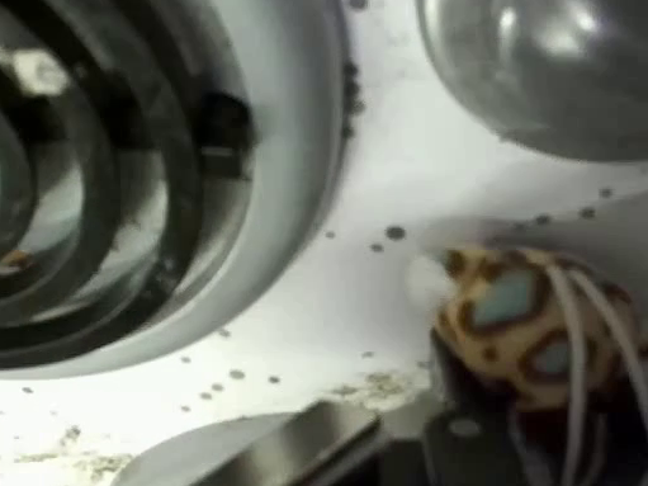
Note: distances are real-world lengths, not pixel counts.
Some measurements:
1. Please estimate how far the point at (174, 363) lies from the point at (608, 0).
approximately 106 mm
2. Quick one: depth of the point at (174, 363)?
approximately 178 mm
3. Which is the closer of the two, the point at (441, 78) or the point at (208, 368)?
the point at (441, 78)
